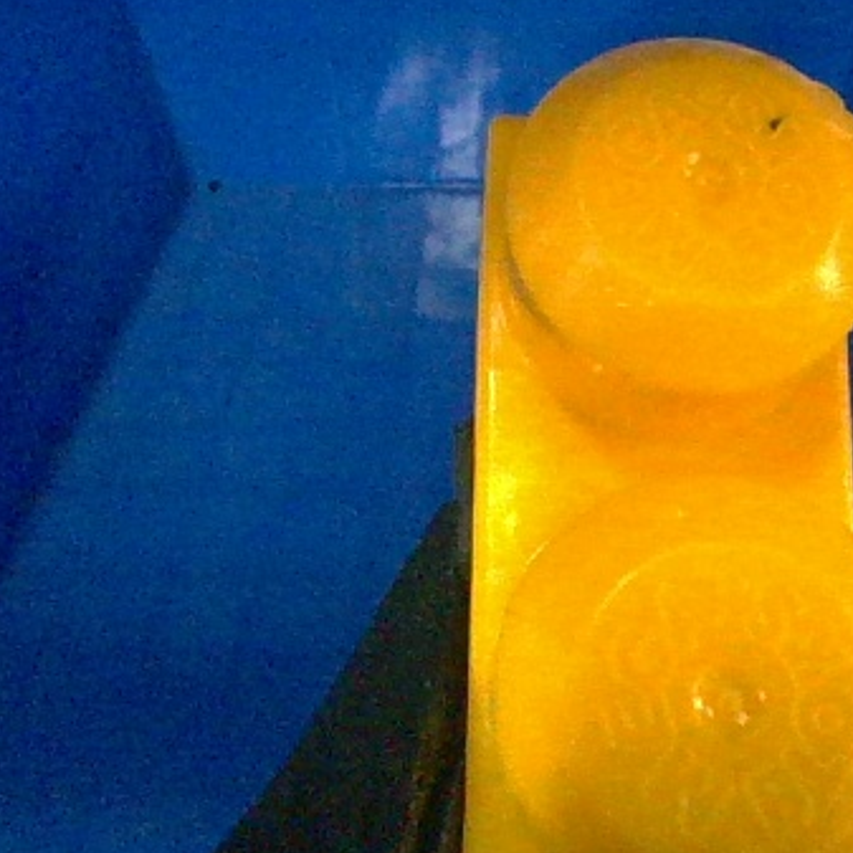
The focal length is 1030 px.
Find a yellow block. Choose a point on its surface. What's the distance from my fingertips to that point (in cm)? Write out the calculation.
Where the fingertips would meet: pixel (627, 545), depth ≈ 10.0 cm
Yellow block: pixel (699, 722), depth ≈ 6.0 cm
Ahead = object depth − fingertip depth = 6.0 − 10.0 = -4.0 cm
Right of the fingertips ≈ 0.1 cm
Down from the fingertips ≈ 0.1 cm
Distance = √(ahead² + right² + down²) = √((-4.0)² + 0.1² + 0.1²) = 4.0 cm
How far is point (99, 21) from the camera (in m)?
0.412
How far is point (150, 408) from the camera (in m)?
0.392
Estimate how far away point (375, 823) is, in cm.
6.2
